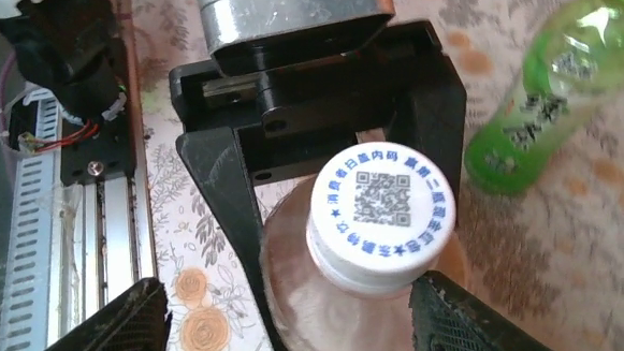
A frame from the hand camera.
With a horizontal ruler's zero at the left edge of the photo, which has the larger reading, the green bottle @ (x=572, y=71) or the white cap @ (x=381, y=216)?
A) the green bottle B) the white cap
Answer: A) the green bottle
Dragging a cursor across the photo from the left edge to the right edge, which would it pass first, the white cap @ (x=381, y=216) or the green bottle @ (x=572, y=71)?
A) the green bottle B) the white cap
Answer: B) the white cap
